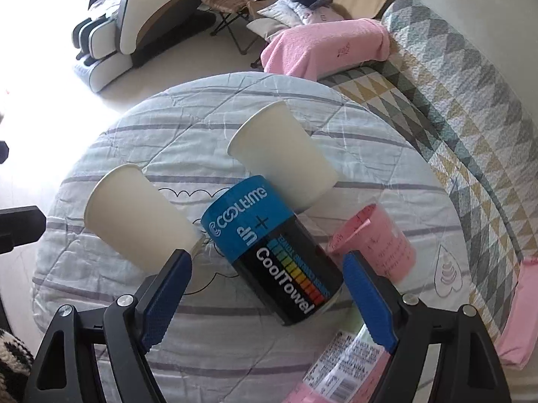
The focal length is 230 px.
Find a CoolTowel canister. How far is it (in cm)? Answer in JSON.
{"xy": [274, 251], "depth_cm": 15.3}
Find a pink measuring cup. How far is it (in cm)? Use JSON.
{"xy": [376, 244], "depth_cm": 16.4}
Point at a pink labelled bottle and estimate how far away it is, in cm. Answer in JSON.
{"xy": [331, 380], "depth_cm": 12.4}
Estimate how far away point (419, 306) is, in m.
0.07
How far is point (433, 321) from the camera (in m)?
0.06
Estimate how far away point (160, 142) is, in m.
0.24
